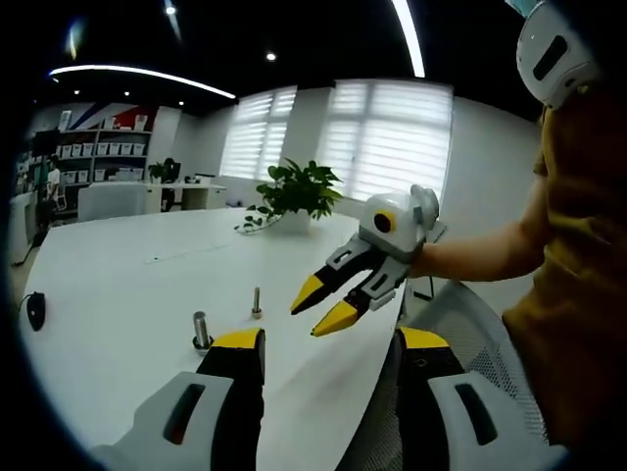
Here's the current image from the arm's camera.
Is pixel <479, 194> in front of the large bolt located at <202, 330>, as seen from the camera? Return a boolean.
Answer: False
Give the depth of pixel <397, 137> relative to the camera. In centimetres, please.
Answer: 221.9
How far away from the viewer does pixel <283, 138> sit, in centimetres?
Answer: 297.1
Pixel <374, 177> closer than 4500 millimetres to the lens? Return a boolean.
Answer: True
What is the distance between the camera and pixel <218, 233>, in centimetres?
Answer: 78.0
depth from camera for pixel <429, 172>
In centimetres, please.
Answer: 210.4
